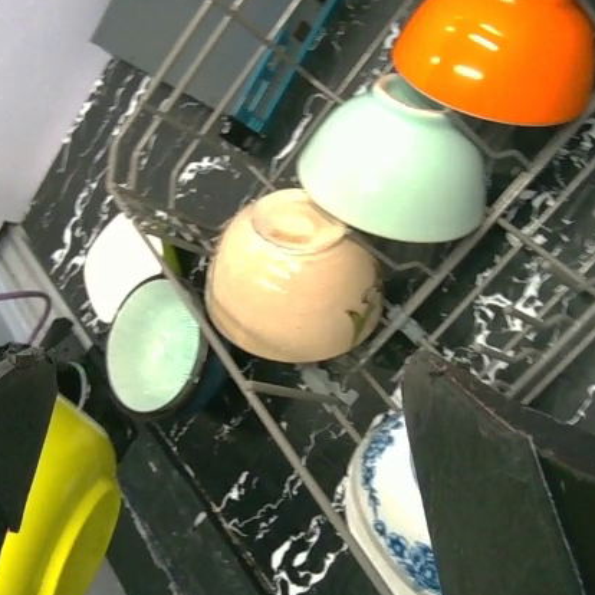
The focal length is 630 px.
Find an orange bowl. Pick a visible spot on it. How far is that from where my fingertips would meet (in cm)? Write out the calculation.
Where the fingertips would meet: at (223, 363), depth ≈ 14.9 cm
Orange bowl: at (495, 52), depth ≈ 32.7 cm
Forward = object depth - fingertip depth = 32.7 - 14.9 = 17.8 cm
Right of the fingertips ≈ 13.3 cm
Down from the fingertips ≈ -14.3 cm
Distance = sqrt(forward^2 + right^2 + down^2) = sqrt(17.8^2 + 13.3^2 + (-14.3)^2) = 26.4 cm
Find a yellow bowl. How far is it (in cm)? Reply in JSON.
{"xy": [51, 559], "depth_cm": 22.4}
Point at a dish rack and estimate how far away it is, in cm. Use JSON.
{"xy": [575, 246], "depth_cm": 39.2}
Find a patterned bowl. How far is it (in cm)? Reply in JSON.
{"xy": [384, 512], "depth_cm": 27.2}
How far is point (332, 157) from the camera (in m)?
0.365
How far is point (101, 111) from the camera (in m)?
0.767
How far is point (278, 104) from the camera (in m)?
0.579
